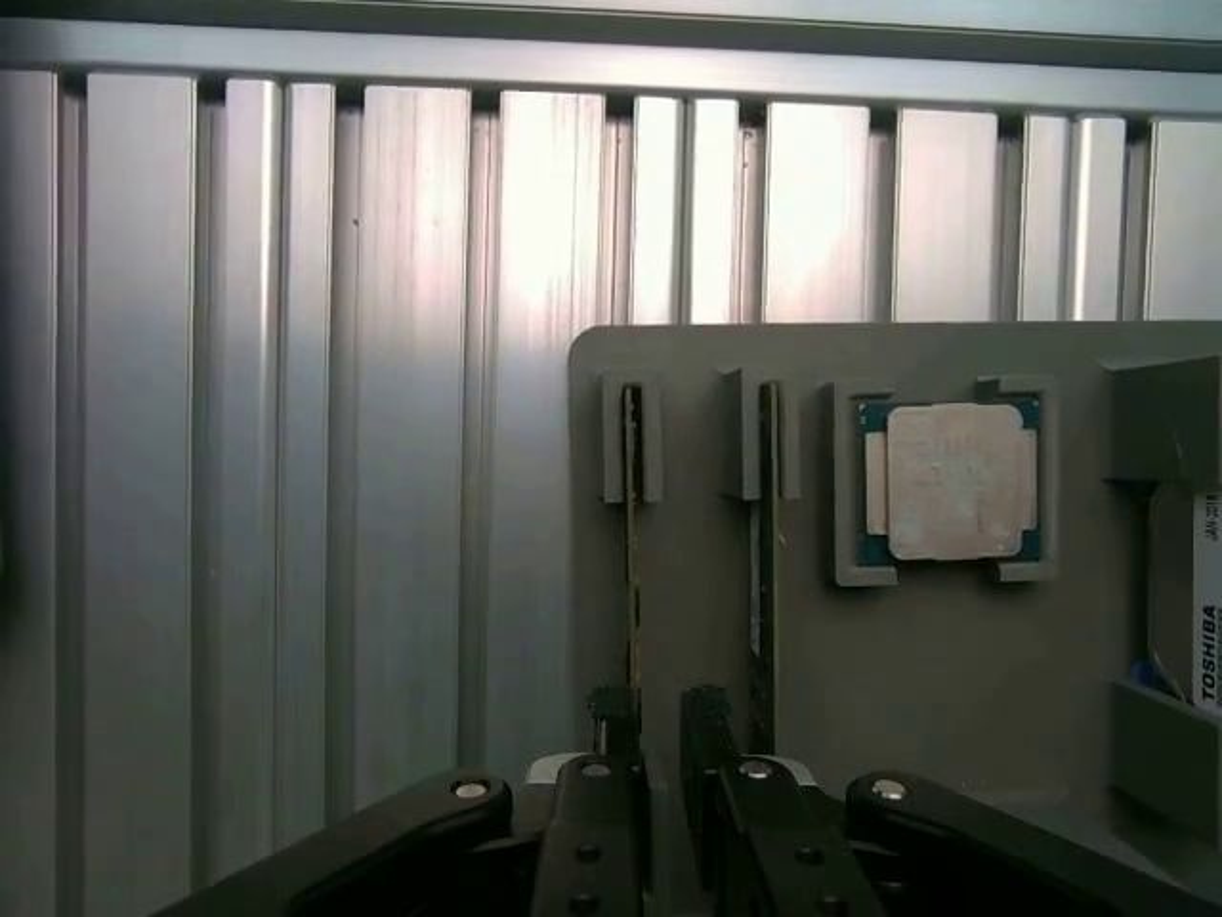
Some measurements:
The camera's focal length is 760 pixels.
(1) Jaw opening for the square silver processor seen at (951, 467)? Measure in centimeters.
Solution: approximately 4.8 centimeters
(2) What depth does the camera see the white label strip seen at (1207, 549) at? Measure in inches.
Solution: approximately 7.7 inches
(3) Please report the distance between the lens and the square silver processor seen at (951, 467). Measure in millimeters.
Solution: approximately 207 millimeters
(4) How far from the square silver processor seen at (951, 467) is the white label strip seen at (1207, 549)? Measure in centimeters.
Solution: approximately 6.7 centimeters
